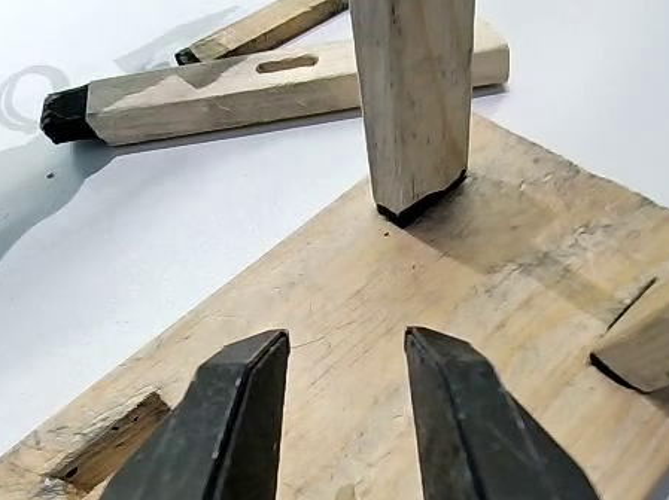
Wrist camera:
I'd like the distance from the camera to the point at (617, 307). Answer in m. Number only.
0.136
The point at (635, 395) from the point at (307, 216), distance? Answer in m. Number only.
0.147
I need the actual distance from the point at (325, 439) to the point at (198, 109), not the on-screen one. Answer in m. Number only.
0.192
How far off is the point at (198, 109) from whoever took this picture? Answer in m. Number only.
0.251
Which is the far one, the point at (307, 216) or the point at (583, 182)?
point at (307, 216)
What is the depth value of the point at (325, 439)? Answer in m. Number only.
0.123
Checking: how far is the point at (635, 395) from my camera right now? Answer in m. Number only.
0.119
depth from camera for the point at (143, 167)
Answer in m. Number only.
0.253
